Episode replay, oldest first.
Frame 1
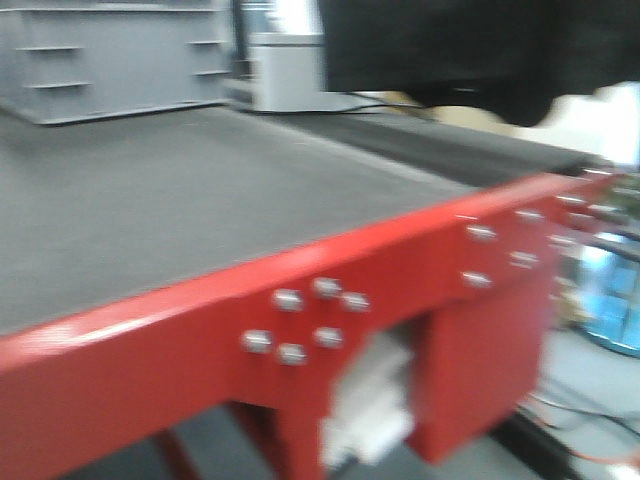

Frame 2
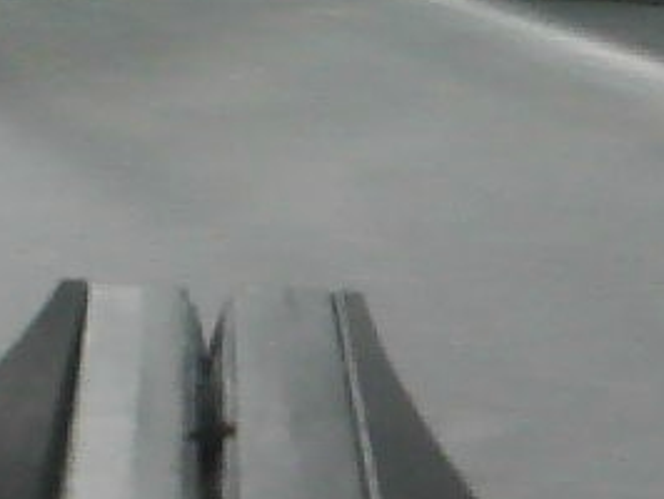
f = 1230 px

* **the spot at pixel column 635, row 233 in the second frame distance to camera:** 58.7 cm
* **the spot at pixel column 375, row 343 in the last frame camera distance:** 10.4 cm
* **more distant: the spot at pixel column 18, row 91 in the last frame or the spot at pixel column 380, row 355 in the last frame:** the spot at pixel column 18, row 91 in the last frame
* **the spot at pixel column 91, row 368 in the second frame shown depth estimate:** 9.7 cm
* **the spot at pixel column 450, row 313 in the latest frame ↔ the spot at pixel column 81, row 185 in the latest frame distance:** 17.3 cm
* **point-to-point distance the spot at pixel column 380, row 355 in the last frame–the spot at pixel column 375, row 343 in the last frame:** 0.2 cm
